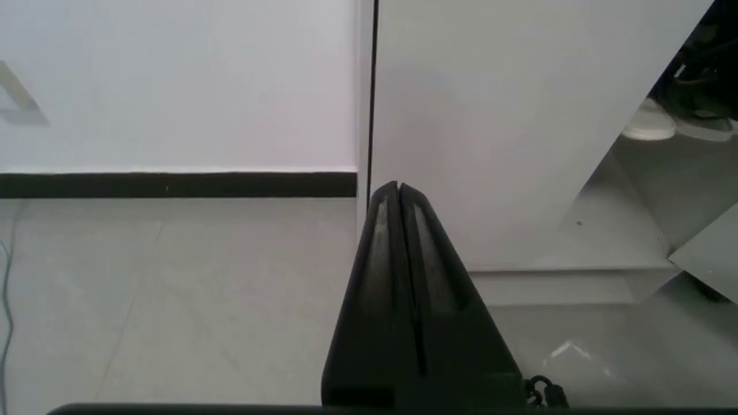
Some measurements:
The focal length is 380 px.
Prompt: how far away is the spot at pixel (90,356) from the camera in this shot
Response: The spot at pixel (90,356) sits 0.655 meters from the camera.

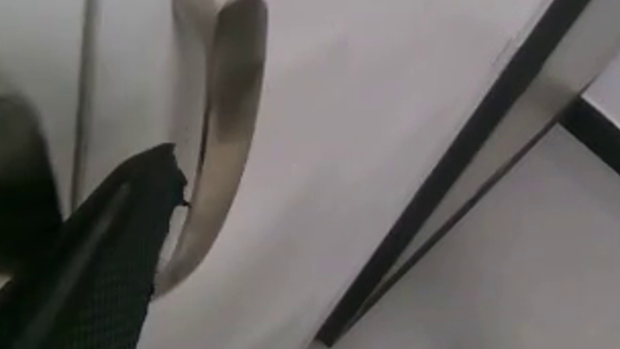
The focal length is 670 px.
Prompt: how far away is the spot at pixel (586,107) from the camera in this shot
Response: The spot at pixel (586,107) sits 1.231 meters from the camera.

